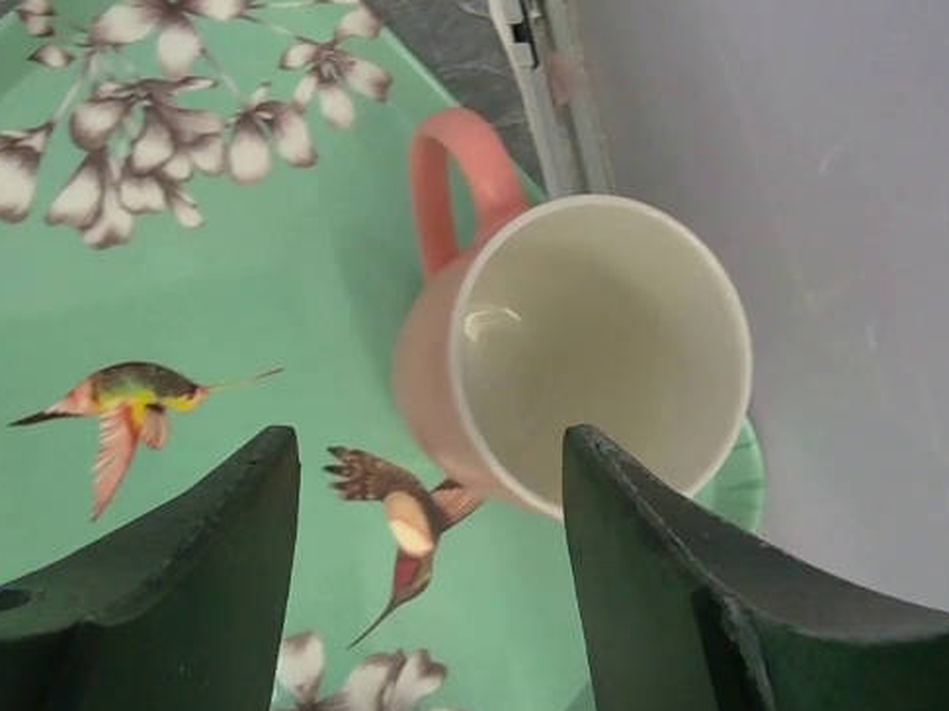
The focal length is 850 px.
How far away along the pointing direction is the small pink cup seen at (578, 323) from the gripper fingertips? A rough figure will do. 10 cm
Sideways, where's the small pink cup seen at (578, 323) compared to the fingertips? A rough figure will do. right: 5 cm
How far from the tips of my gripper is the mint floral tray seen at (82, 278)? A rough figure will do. 17 cm
